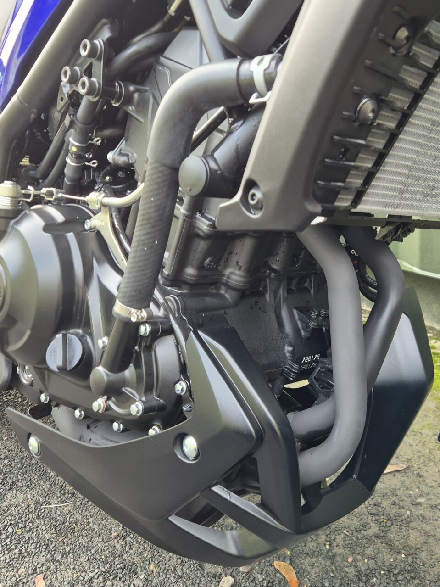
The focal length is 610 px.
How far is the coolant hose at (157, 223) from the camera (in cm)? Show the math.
Endpoints: (259, 56), (94, 392)
Real size ≈ 30.4 cm
Apparent size = √((259 - 94)² + (392 - 56)²) = 374 px
Distance from the camera = focal length × real size / apparent size = 610 × 30.4 / 374 = 49.6 cm
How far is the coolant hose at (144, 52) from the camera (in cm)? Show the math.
Endpoints: (103, 75), (175, 32)
Real size ≈ 9.3 cm
Apparent size = √((175 - 103)² + (75 - 32)²) = 84 px
Distance from the camera = focal length × real size / apparent size = 610 × 9.3 / 84 = 67.5 cm
